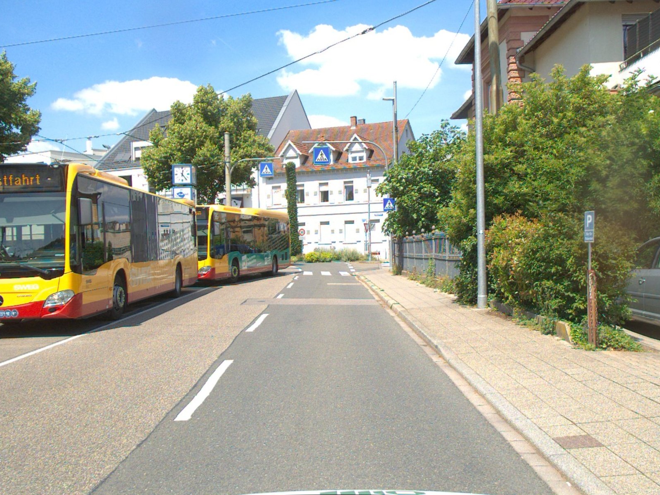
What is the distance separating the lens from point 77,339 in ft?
36.9

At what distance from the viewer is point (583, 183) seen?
13706 millimetres

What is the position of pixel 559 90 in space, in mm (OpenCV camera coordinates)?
(4693, -3048, 13547)

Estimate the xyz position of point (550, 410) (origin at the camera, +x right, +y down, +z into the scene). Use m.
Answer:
(1.98, 1.40, 5.98)

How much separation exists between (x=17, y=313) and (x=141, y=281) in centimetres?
446

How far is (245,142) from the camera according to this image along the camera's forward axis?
43.6 m

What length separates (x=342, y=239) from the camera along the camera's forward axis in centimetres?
6385

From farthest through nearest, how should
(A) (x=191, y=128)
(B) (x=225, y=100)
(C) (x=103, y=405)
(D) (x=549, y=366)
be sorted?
(B) (x=225, y=100)
(A) (x=191, y=128)
(D) (x=549, y=366)
(C) (x=103, y=405)

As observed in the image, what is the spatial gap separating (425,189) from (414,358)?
57.9ft

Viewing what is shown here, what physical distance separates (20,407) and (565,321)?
7206 mm

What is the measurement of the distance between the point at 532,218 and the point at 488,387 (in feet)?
19.3

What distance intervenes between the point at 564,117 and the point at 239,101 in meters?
34.0

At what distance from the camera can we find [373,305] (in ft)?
55.8

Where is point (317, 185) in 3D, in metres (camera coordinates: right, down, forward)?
(-1.24, -5.71, 64.80)

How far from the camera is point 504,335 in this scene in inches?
395

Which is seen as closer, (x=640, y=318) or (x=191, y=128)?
(x=640, y=318)

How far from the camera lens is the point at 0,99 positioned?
30668 millimetres

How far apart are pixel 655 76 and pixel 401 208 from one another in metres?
16.0

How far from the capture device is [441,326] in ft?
38.4

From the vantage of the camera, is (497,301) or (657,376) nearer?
(657,376)

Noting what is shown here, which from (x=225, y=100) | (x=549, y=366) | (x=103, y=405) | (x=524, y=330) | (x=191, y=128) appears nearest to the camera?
(x=103, y=405)

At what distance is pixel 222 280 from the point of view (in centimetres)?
2698

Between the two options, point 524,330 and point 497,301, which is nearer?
point 524,330
